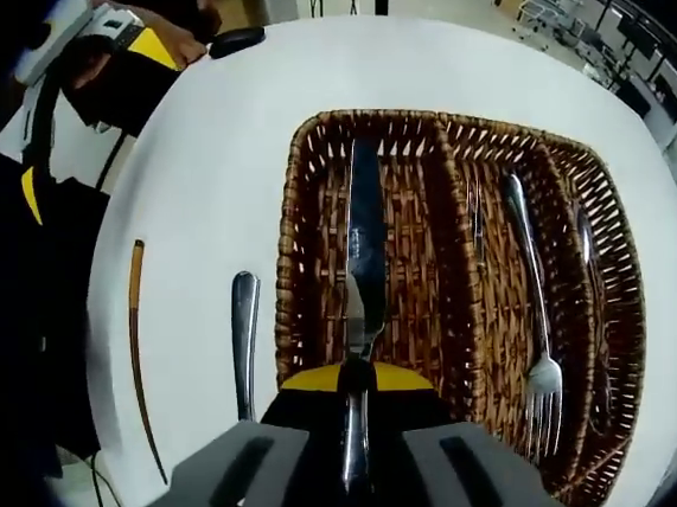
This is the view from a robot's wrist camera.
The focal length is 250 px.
[INFO] lens-to-point (x=181, y=82) distance: 27.3 cm.
[INFO] farthest of point (x=191, y=257) and point (x=522, y=107): Point (x=522, y=107).
[INFO] deeper of point (x=313, y=389) and point (x=542, y=380): Point (x=542, y=380).
[INFO] point (x=242, y=115) depth (from camera): 21.7 cm.
